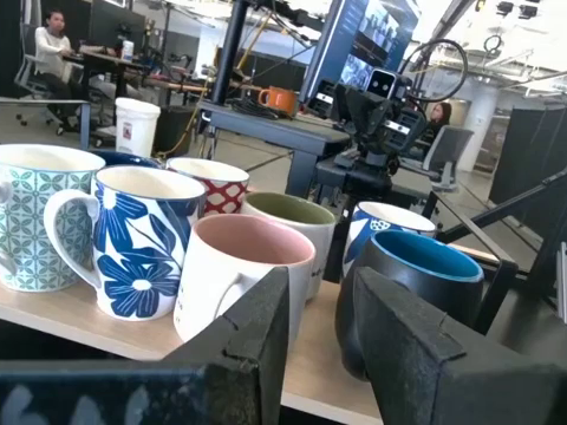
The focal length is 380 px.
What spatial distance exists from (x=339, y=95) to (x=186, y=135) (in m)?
3.30

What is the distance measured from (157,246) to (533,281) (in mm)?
720

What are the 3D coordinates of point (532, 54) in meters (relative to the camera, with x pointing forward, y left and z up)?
(3.769, -2.483, 1.576)

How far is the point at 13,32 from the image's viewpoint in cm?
376.5

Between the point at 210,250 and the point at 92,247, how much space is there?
0.10 metres

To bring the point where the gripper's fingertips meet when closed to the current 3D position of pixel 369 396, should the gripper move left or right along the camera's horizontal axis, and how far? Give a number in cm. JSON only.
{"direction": "right", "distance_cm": 5.2}

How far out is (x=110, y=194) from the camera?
0.839 ft

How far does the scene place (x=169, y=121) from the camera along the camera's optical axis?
11.911ft

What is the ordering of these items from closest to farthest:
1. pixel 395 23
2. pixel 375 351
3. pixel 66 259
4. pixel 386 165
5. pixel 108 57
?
pixel 375 351
pixel 66 259
pixel 386 165
pixel 395 23
pixel 108 57

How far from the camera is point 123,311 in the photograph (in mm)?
289

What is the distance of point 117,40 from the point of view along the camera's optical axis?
4.14 metres

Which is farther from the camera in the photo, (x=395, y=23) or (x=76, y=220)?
(x=395, y=23)

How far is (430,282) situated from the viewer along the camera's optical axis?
0.810 feet

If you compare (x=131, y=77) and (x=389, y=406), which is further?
(x=131, y=77)

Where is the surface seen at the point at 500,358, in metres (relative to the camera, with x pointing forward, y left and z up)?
(0.058, -0.034, -0.023)

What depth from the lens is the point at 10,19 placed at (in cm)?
372.7

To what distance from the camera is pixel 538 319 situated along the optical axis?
590mm

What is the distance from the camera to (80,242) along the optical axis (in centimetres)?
28.1

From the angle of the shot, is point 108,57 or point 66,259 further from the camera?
point 108,57

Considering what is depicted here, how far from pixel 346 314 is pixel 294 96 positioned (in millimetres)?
1151

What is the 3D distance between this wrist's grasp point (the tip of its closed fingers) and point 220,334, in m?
0.05

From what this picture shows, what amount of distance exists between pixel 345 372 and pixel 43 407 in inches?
11.48

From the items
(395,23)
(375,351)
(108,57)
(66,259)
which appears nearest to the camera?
(375,351)

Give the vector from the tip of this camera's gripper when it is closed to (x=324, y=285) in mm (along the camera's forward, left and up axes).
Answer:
(325, -35, -62)

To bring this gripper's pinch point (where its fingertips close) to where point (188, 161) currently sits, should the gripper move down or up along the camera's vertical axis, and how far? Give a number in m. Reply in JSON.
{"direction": "up", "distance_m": 0.072}

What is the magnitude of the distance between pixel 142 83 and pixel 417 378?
174.18 inches

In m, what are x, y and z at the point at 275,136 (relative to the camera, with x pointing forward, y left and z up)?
(1.116, 0.023, 0.221)
